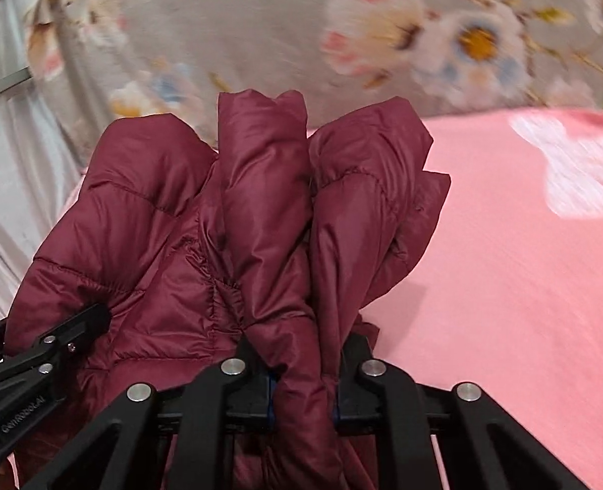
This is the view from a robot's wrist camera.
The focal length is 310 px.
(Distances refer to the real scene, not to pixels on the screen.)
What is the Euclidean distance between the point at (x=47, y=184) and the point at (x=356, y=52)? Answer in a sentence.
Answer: The estimated distance from the point at (x=356, y=52) to the point at (x=47, y=184) is 0.738 meters.
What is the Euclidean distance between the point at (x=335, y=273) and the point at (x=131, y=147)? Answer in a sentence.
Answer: The estimated distance from the point at (x=131, y=147) to the point at (x=335, y=273) is 0.167 meters.
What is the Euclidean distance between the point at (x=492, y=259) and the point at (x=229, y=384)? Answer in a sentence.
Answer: The estimated distance from the point at (x=229, y=384) to the point at (x=492, y=259) is 0.296 meters.
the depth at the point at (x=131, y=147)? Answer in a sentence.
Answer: The distance between the lens and the point at (x=131, y=147) is 0.179 meters.
